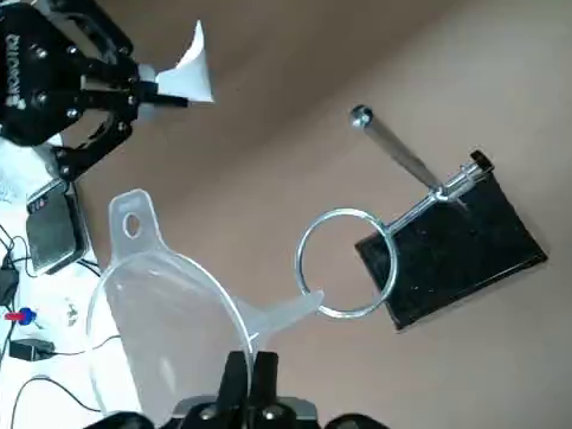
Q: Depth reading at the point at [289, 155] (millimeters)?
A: 747 mm
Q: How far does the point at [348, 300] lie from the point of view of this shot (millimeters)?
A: 671 mm
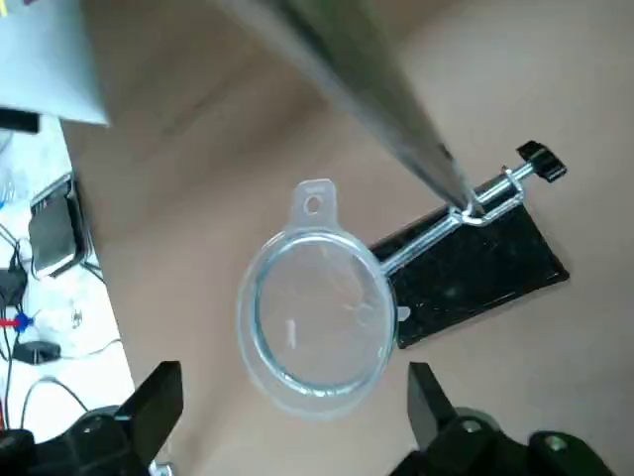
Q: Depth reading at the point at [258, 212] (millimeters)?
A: 600 mm
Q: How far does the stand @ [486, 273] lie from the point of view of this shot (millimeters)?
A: 440 mm
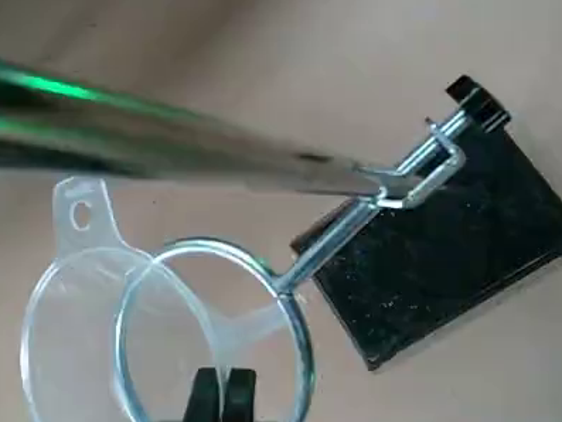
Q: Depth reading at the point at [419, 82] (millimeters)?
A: 475 mm
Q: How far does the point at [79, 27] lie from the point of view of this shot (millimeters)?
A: 632 mm
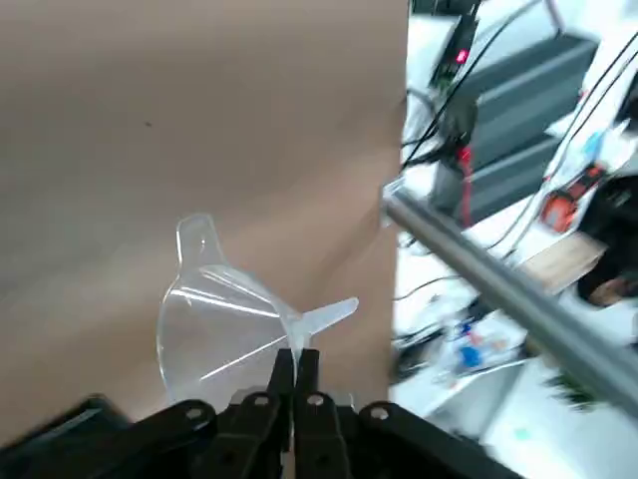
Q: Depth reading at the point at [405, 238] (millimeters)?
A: 659 mm
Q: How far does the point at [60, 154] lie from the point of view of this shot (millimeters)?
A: 323 mm
